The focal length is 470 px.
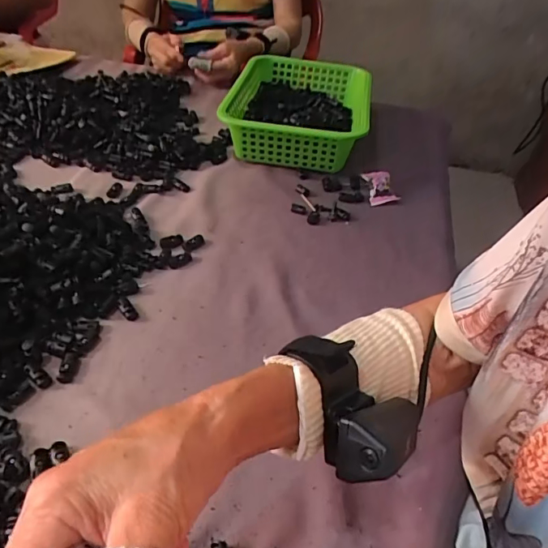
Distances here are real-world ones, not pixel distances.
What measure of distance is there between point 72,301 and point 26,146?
1.183 feet

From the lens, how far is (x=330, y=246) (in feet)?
1.977

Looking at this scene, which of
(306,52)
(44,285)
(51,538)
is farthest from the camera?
(306,52)

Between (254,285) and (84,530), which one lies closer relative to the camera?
(84,530)

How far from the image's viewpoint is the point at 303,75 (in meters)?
0.904

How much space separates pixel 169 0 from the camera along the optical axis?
1083mm

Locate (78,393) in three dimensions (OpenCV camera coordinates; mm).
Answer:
(-173, 106, 413)

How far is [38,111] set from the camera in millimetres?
720

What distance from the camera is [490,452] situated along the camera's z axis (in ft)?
1.102

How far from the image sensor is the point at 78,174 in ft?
2.209

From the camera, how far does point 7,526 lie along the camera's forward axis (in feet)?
1.037

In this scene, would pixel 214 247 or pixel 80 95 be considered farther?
pixel 80 95

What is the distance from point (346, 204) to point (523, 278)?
1.349 feet

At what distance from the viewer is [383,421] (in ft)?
0.861

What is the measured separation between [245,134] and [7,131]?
362 mm

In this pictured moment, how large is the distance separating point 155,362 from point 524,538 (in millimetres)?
320

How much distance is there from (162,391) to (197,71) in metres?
0.718

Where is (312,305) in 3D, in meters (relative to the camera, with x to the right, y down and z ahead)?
(0.043, 0.035, 0.527)

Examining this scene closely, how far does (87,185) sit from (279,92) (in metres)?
0.406

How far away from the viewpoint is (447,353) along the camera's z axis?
0.333 meters

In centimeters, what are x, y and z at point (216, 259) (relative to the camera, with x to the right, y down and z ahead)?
(-6.9, -1.8, 55.6)

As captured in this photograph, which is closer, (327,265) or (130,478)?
(130,478)

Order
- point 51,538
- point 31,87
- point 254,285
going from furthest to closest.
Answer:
point 31,87, point 254,285, point 51,538
